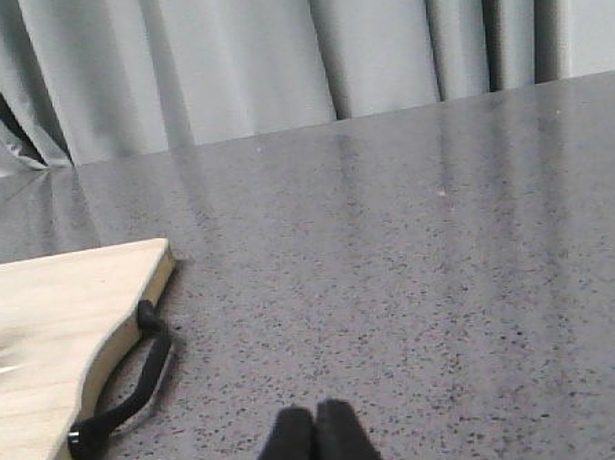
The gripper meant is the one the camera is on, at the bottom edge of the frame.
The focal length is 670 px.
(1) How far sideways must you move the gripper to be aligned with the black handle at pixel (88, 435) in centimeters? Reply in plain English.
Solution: 8.7 cm to the left, more or less.
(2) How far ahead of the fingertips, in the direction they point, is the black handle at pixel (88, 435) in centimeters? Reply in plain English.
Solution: 12.2 cm more.
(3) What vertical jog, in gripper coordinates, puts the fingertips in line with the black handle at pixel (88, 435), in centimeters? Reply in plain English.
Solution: You'd move 7.8 cm down.
